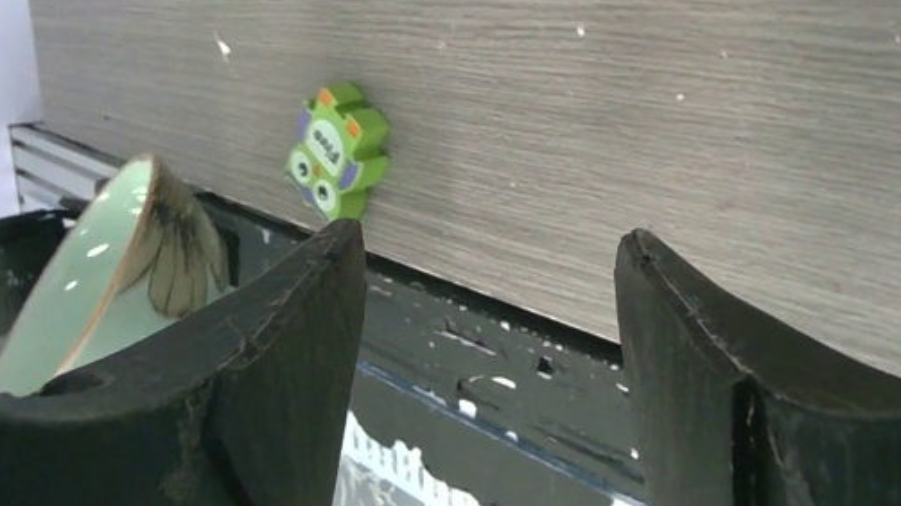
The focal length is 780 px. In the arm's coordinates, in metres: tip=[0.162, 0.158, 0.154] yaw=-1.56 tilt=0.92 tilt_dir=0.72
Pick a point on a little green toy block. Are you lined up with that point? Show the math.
Little green toy block: at (336, 162)
Where the gripper would land if it went straight down: (786, 122)
Gap right in the picture ≈ -0.221 m
Gap up in the picture ≈ -0.046 m
Picture right, in the arm's axes = (cos(yaw), sin(yaw)) = (cos(-1.56), sin(-1.56)) = (0.011, -1.000)
Picture up, in the arm's axes = (-sin(yaw), cos(yaw)) = (1.000, 0.011)
Move = gap right · picture right + gap up · picture up = -0.221 · (0.011, -1.000) + (-0.046) · (1.000, 0.011) = (-0.048, 0.220) m
New position = tip + move = (0.162, 0.158) + (-0.048, 0.220) = (0.114, 0.378) m
Distance to move = √((-0.048)² + 0.220²) = 0.225 m
Lined up (within 0.02 m)? 0.225 ≥ 0.02, so no
